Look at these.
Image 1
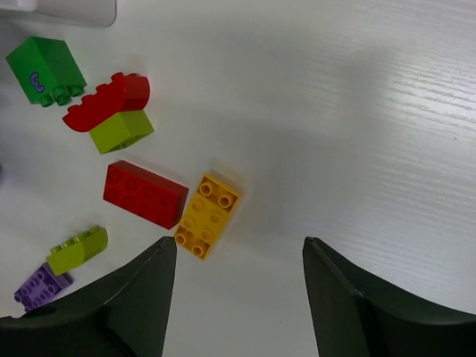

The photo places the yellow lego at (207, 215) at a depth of 10.2 inches.
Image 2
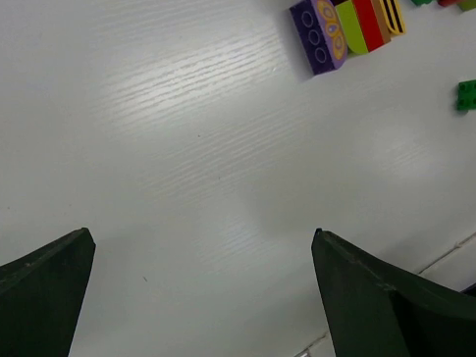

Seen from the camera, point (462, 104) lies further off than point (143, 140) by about 5.5 inches.
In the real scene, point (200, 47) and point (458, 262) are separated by 14.9 inches, point to point.
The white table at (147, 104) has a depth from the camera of 11.6 inches.
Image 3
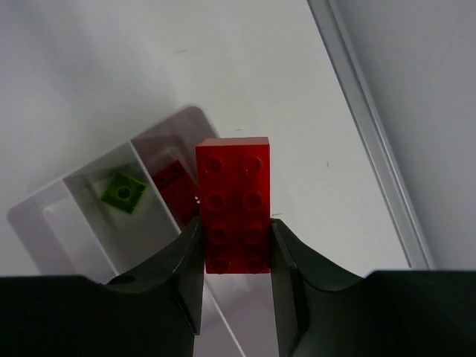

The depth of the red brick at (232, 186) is 5.0 inches.
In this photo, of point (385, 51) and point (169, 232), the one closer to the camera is point (169, 232).
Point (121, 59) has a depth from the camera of 11.5 inches.
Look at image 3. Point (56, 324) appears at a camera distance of 1.3 inches.
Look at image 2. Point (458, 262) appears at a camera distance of 17.9 inches.
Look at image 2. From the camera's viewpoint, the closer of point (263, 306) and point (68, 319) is point (68, 319).
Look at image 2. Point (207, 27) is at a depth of 12.2 inches.
